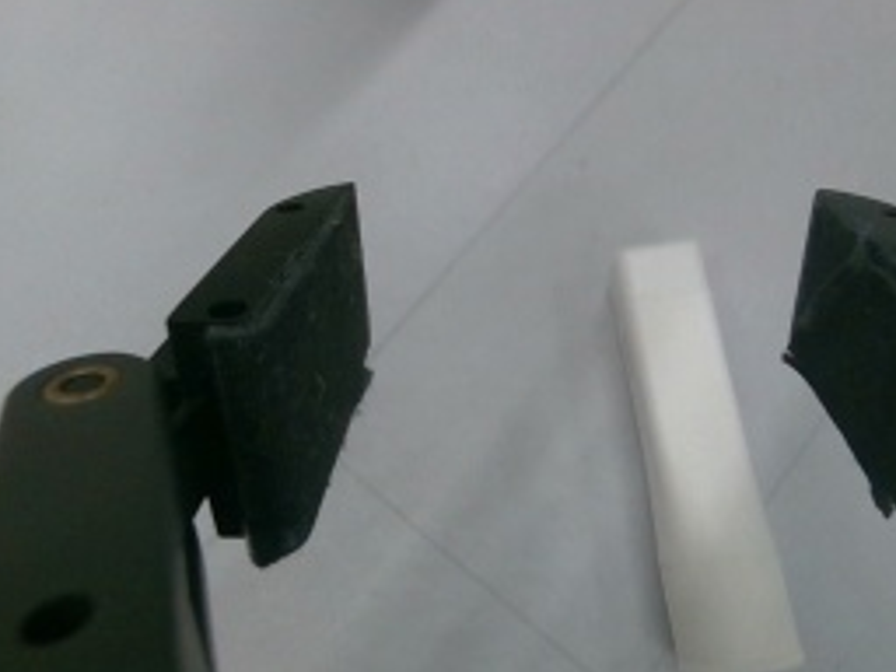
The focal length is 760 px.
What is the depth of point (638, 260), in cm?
16.6
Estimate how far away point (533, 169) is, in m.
0.195
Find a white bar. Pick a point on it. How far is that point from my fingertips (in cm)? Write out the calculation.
Where the fingertips would meet: pixel (565, 281), depth ≈ 10.8 cm
White bar: pixel (736, 638), depth ≈ 14.5 cm
Ahead = object depth − fingertip depth = 14.5 − 10.8 = 3.7 cm
Right of the fingertips ≈ 3.4 cm
Down from the fingertips ≈ 6.6 cm
Distance = √(ahead² + right² + down²) = √(3.7² + 3.4² + 6.6²) = 8.3 cm
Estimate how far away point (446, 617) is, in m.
0.164
